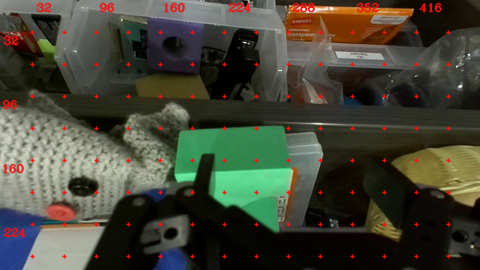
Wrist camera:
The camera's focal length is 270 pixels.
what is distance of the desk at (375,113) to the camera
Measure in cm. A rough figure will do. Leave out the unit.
25
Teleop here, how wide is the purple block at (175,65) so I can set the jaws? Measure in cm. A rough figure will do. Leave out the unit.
7
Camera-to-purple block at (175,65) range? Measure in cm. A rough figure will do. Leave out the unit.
41
